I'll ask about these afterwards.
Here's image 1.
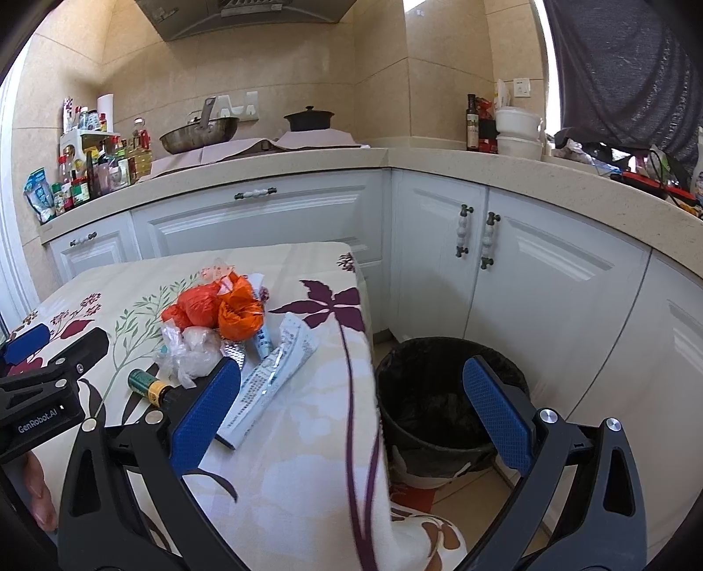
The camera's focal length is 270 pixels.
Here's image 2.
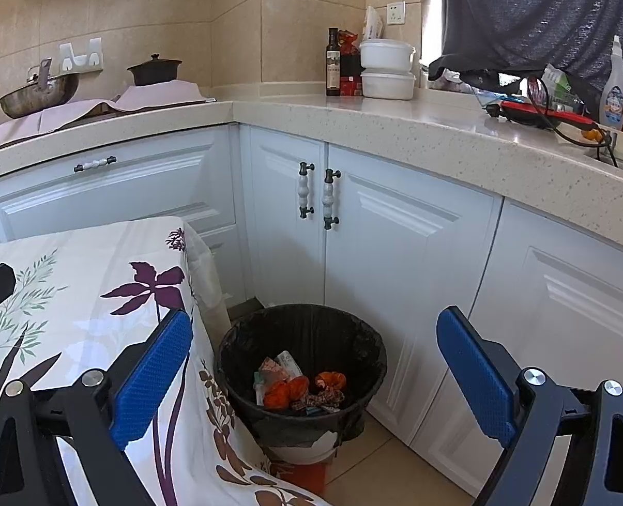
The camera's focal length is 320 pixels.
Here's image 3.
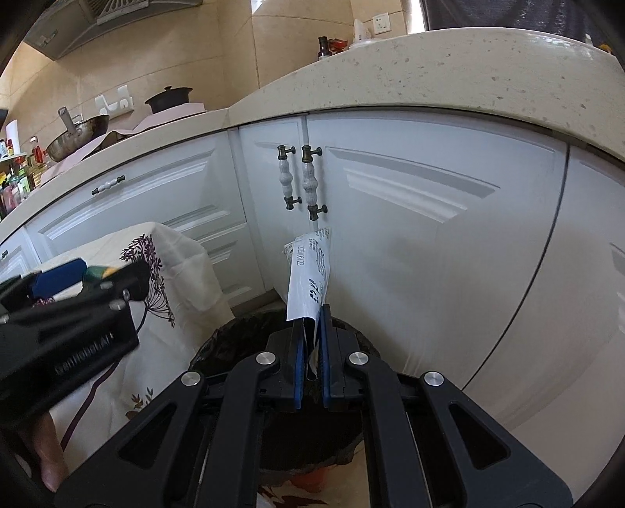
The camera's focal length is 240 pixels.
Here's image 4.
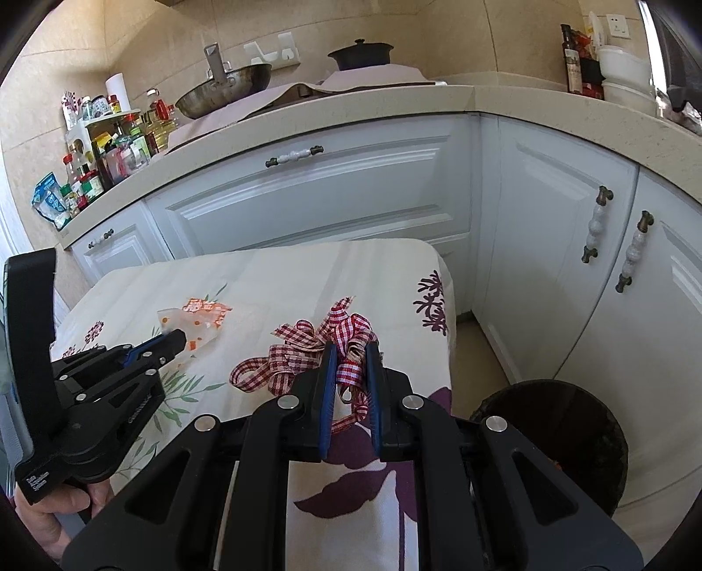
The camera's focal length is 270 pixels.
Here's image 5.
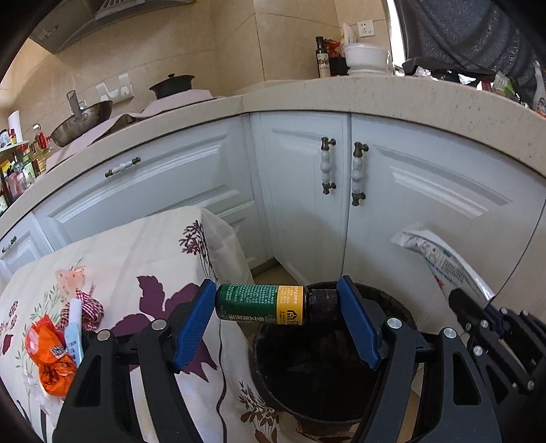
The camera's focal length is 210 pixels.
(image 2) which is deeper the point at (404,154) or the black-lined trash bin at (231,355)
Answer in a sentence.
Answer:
That would be the black-lined trash bin at (231,355).
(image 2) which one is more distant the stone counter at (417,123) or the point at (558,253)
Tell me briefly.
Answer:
Looks like the stone counter at (417,123).
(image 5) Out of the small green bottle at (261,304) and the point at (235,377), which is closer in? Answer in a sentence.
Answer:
The closer one is the small green bottle at (261,304).
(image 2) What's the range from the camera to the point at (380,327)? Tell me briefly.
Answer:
Depth: 61.6 cm.
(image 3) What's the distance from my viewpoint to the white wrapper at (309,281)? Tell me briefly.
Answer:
12.1 cm or so.
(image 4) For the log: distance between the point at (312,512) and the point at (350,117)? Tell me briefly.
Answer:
Roughly 56.9 cm.
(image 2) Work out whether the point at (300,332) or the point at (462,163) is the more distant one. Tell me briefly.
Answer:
Farther: the point at (300,332)
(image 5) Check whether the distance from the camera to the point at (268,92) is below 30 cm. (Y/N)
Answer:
N
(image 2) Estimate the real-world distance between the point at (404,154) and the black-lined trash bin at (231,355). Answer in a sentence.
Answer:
That's roughly 43.1 cm.
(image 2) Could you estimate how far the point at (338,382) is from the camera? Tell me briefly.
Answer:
Roughly 58.9 cm.
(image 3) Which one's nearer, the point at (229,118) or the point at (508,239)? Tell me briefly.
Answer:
the point at (508,239)
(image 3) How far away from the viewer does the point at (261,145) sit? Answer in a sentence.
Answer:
It's about 53.1 cm away.
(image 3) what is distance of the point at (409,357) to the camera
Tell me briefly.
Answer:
About 32.4 cm from the camera.
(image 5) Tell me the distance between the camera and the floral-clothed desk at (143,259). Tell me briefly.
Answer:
Maybe 23.2 cm.
